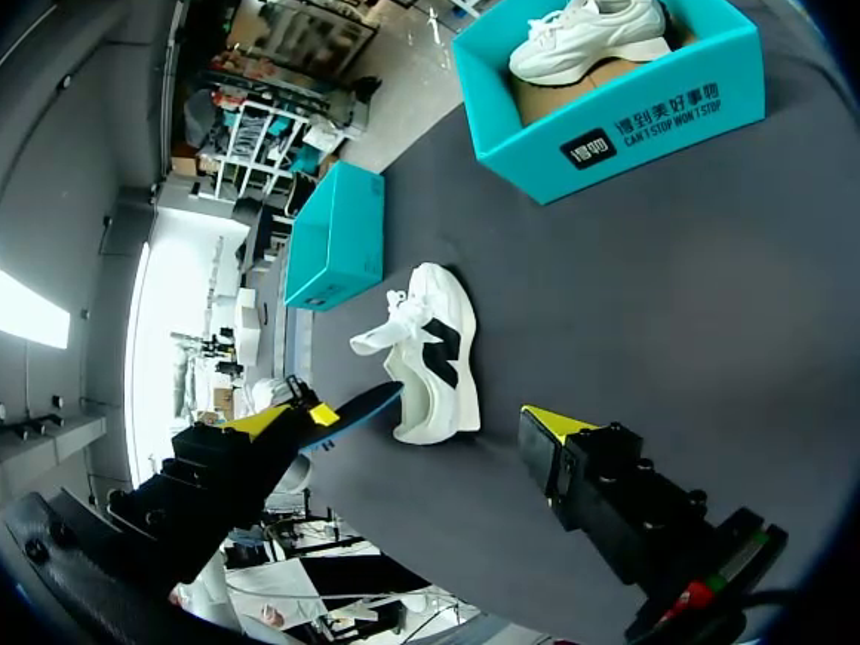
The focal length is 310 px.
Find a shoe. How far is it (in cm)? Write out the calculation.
Position in the image: (430, 329)
Endpoints: (395, 292), (462, 430)
Size in pixels = √((462 - 395)² + (430 - 292)²) = 153 px
Real size ≈ 23.9 cm
Distance = focal length · real size / size in pixels = 310 · 23.9 / 153 = 48.4 cm
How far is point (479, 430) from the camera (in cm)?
42.8
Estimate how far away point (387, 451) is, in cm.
60.4
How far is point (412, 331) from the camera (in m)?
0.442
